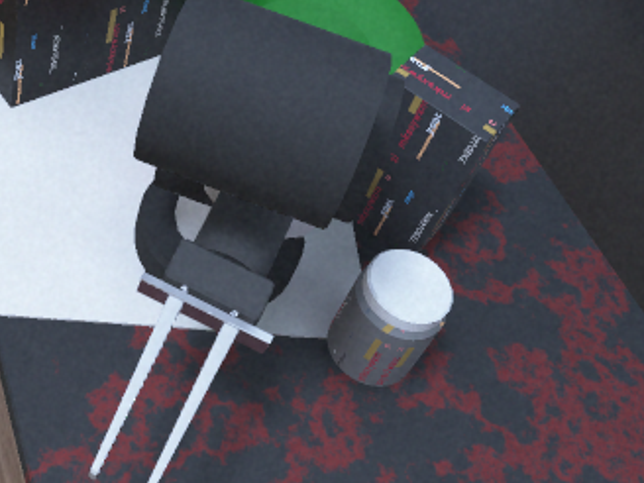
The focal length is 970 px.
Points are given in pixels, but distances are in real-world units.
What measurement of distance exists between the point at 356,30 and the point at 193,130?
57.4 centimetres

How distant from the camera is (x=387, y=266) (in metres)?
0.74

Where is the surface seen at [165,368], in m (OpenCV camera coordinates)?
(-0.119, 0.098, 0.741)

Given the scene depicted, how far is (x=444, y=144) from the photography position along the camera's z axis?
780 mm

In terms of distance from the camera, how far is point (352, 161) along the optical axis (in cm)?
50.9

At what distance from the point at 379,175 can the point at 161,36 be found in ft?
0.85

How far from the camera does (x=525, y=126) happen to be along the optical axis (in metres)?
1.23

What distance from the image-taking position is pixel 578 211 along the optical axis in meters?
1.18

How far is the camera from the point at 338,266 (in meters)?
0.85

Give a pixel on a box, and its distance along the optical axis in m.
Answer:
(432,150), 0.790 m

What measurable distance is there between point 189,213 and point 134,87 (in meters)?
0.21

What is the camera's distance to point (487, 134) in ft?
2.50

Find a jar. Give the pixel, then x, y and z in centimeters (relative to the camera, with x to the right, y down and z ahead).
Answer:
(389,317), at (4.8, 5.4, 71.6)

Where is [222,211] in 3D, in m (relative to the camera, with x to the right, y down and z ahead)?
(-0.063, -0.019, 0.613)

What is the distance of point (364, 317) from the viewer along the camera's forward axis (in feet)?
2.40

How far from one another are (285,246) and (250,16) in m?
0.31
